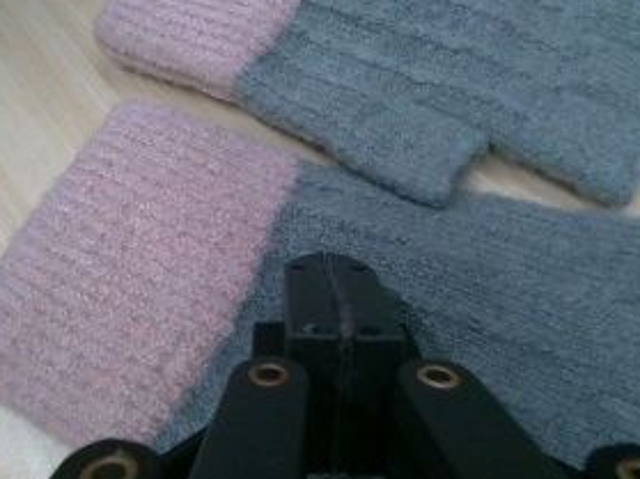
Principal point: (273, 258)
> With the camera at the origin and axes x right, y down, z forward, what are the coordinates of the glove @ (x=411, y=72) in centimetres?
(3.7, -5.0, 13.2)
